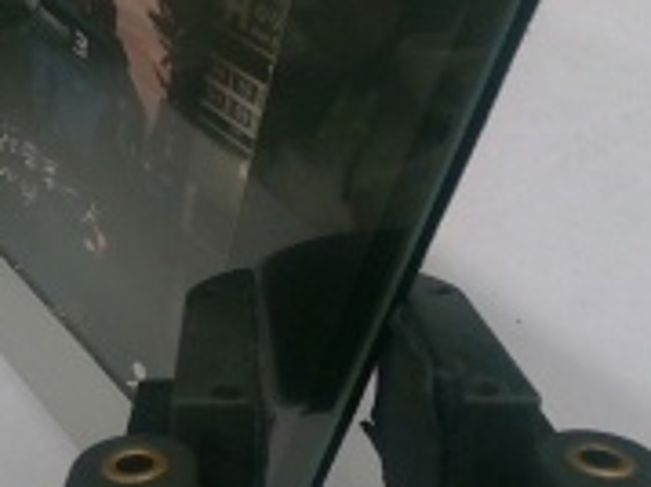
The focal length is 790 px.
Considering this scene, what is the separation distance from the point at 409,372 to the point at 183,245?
39 mm

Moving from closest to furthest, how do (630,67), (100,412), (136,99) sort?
1. (136,99)
2. (100,412)
3. (630,67)

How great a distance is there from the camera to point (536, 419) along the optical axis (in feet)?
0.250

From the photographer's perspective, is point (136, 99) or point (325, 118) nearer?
point (325, 118)

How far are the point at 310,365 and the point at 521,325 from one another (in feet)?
0.390

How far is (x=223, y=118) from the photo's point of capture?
0.092 metres

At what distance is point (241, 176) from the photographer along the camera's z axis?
9.2cm

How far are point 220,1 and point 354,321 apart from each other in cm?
3.8

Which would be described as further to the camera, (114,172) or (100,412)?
(100,412)

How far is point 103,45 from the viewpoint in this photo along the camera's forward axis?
125mm

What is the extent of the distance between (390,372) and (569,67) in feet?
0.723

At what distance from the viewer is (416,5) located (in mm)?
73

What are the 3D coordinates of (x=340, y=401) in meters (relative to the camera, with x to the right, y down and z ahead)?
(0.002, 0.019, 0.093)

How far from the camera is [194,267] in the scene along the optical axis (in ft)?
0.357

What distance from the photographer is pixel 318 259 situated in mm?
89

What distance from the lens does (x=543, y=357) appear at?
0.194m

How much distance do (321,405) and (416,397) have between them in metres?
0.015

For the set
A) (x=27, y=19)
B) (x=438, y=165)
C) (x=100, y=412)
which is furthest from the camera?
(x=100, y=412)

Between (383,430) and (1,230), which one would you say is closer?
(383,430)

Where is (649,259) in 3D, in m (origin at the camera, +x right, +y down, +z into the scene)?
(0.087, 0.005, 0.222)

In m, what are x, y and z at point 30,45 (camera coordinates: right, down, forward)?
(-0.053, -0.036, 0.139)

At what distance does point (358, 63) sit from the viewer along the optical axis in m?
0.078
